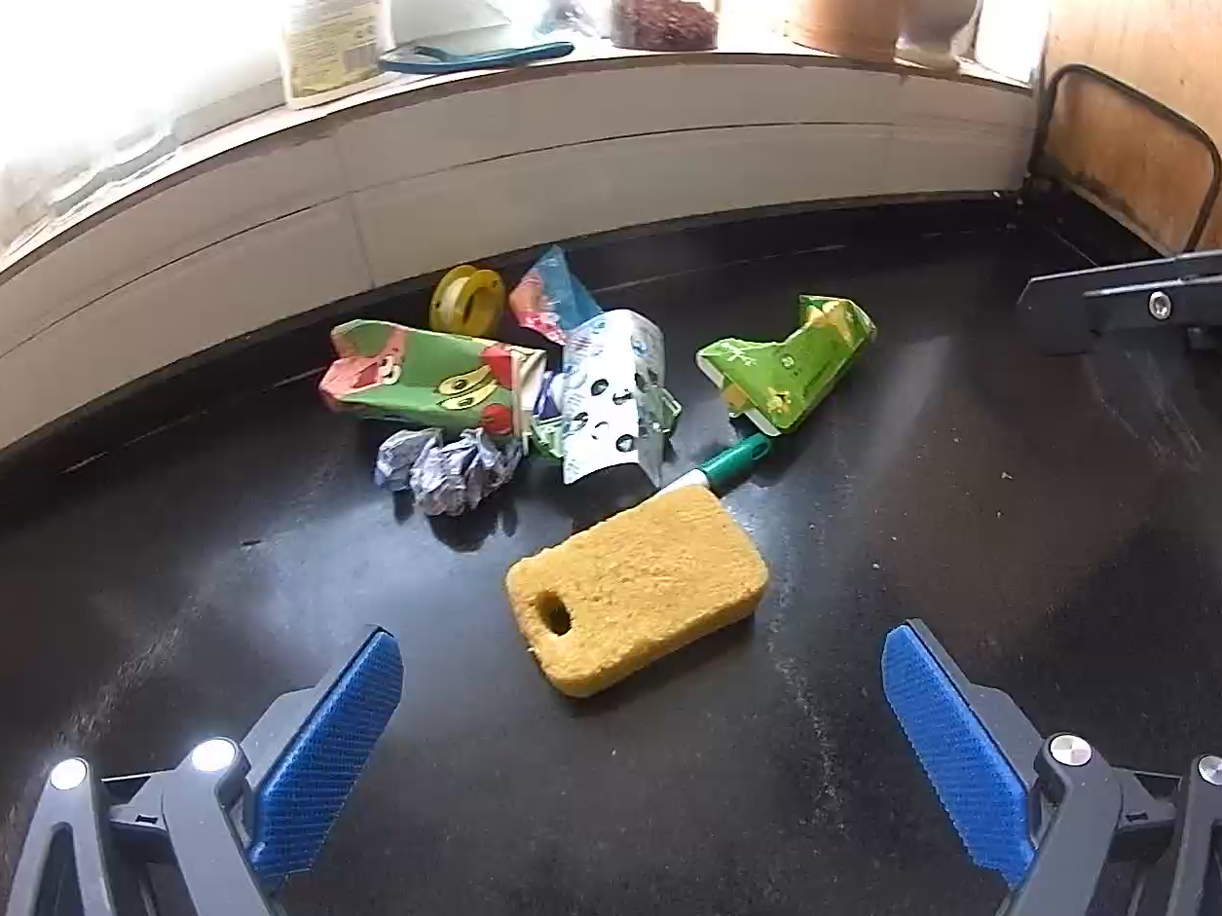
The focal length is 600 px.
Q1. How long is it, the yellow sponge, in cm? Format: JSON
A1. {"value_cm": 10.5}

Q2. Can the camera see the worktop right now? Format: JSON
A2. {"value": true}

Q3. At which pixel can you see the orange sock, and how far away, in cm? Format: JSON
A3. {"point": null, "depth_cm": null}

